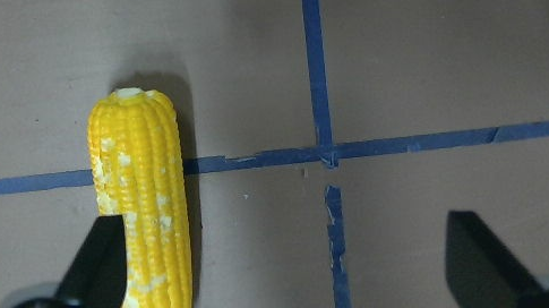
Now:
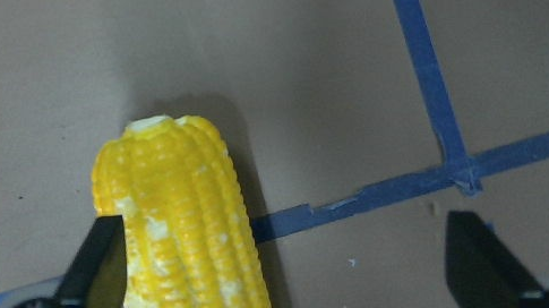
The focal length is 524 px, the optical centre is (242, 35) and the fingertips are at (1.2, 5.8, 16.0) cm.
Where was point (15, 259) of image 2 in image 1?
[28, 158]
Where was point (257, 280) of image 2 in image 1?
[180, 197]
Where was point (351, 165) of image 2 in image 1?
[256, 136]
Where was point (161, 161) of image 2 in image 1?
[133, 120]
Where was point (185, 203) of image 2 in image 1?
[143, 147]
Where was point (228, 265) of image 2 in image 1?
[163, 186]
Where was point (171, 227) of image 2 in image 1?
[133, 159]
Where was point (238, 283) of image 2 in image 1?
[167, 197]
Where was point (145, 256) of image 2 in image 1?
[115, 173]
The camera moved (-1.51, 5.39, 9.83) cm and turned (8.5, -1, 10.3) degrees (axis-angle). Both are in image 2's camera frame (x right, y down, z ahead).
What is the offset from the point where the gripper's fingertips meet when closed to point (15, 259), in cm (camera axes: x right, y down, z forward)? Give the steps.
Same point in image 1: (28, 158)
Lens distortion: small
With the camera's turn undone = (28, 158) rotated by (-8.5, 1, -10.3) degrees = (61, 280)
Parallax in x = 61 - 15 = 46 px
Pixels from centre = 61 - 242 = -181 px
Depth = (focal length * move right - pixels from centre * move ahead) / parallax = (524 * (-1.51) - (-181) * 9.83) / 46 = (-791.24 - (-1779.23)) / 46 = 987.99 / 46 = 21.5 cm
Right of the camera = (x - centre x) * depth / focal length = (15 - 242) * 21.5 / 524 = -9.3 cm
Down from the camera = (y - centre y) * depth / focal length = (259 - 35) * 21.5 / 524 = 9.2 cm
Offset = (right, down, depth) - fingertips = (-9.3, 9.2, 21.5) - (1.2, 5.8, 16.0) = (-10.5, 3.4, 5.5) cm
Would closing now pinch that exact spot? no
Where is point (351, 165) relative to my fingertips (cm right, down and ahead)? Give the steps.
Same point in image 1: (256, 136)
Lens distortion: small
With the camera's turn undone = (256, 136) rotated by (-8.5, 1, -10.3) degrees = (292, 214)
Parallax in x = 292 - 351 = -59 px
Pixels from centre = 292 - 242 = 50 px
Depth = (focal length * move right - pixels from centre * move ahead) / parallax = (524 * (-1.51) - 50 * 9.83) / (-59) = (-791.24 - 491.5) / (-59) = -1282.74 / (-59) = 21.7 cm
Right of the camera = (x - centre x) * depth / focal length = (351 - 242) * 21.7 / 524 = 4.5 cm
Down from the camera = (y - centre y) * depth / focal length = (165 - 35) * 21.7 / 524 = 5.4 cm
Offset = (right, down, depth) - fingertips = (4.5, 5.4, 21.7) - (1.2, 5.8, 16.0) = (3.3, -0.4, 5.7) cm
Would closing now pinch that exact spot? no
